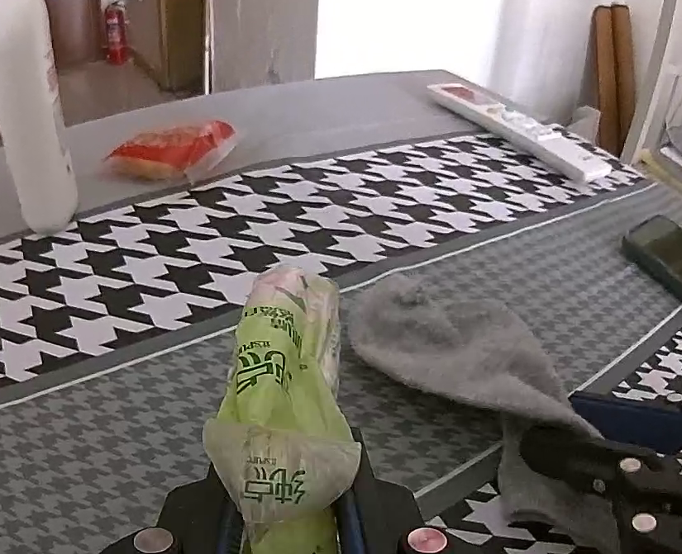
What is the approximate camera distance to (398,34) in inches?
53.91

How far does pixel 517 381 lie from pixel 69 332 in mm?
191

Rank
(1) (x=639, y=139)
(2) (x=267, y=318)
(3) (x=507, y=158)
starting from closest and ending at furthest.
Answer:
(2) (x=267, y=318)
(3) (x=507, y=158)
(1) (x=639, y=139)

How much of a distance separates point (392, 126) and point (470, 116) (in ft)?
0.27

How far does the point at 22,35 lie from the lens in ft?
0.64

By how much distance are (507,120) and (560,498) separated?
0.34 metres

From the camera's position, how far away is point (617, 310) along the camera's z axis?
0.26 meters

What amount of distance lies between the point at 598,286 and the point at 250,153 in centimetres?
24.5

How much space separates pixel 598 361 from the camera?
0.732 feet

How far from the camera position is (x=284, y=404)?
0.297ft

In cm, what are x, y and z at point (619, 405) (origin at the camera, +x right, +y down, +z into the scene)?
(10.7, 4.6, 16.8)

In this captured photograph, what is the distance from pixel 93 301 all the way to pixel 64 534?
0.12 meters

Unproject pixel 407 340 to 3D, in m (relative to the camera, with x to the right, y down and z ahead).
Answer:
(0.027, 0.025, 0.203)

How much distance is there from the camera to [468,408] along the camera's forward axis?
19.5cm

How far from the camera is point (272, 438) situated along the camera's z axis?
0.08 meters

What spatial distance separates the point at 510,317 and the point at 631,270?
0.14 meters

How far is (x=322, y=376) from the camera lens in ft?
0.34

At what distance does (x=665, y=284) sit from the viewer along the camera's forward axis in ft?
0.91

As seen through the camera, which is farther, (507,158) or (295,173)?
(507,158)

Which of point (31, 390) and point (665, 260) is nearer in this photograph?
point (31, 390)

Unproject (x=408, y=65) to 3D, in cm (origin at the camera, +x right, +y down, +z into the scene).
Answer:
(21.8, -64.9, 146.4)

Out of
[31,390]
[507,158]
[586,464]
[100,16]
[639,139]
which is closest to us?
[586,464]

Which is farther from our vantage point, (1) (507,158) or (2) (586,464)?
(1) (507,158)
